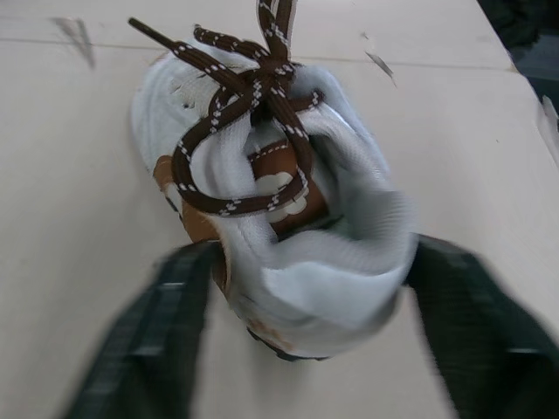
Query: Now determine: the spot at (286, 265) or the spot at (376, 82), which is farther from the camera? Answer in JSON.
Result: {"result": "spot at (376, 82)"}
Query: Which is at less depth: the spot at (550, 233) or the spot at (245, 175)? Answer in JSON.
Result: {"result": "spot at (245, 175)"}
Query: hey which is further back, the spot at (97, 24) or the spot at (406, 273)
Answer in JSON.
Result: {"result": "spot at (97, 24)"}
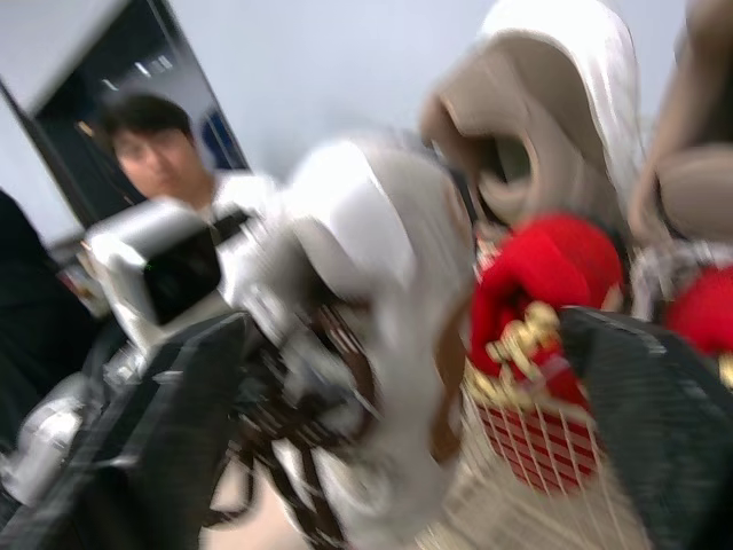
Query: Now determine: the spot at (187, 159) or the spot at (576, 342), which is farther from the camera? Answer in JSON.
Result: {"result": "spot at (187, 159)"}
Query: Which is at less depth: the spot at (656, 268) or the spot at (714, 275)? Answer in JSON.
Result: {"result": "spot at (714, 275)"}
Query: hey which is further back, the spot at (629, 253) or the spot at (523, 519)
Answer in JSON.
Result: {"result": "spot at (523, 519)"}
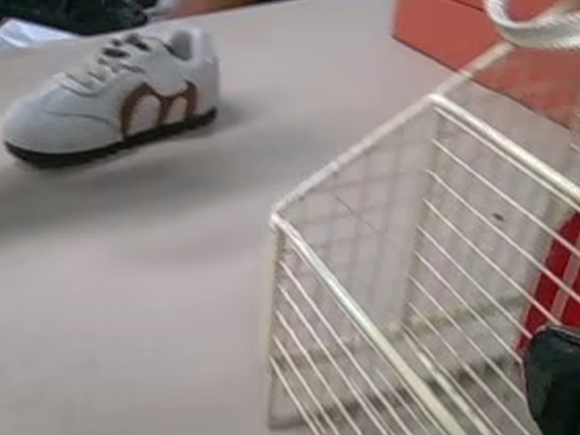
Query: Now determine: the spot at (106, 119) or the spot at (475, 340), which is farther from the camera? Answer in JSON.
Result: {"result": "spot at (106, 119)"}
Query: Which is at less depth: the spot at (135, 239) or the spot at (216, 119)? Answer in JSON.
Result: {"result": "spot at (135, 239)"}
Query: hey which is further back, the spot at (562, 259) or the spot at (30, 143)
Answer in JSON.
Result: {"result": "spot at (30, 143)"}
